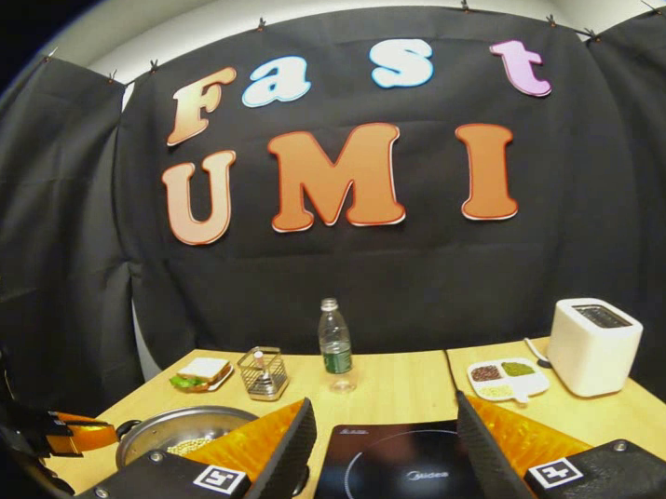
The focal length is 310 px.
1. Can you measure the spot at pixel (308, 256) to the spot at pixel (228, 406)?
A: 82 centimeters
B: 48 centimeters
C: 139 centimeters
B
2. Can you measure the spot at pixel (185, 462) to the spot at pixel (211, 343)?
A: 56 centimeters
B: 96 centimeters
B
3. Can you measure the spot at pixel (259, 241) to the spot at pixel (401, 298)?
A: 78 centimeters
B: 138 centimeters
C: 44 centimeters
C
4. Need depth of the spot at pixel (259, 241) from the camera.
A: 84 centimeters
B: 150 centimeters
A
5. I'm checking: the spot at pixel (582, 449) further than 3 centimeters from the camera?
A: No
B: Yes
B
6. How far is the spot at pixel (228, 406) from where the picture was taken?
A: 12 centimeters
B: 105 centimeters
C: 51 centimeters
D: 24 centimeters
C
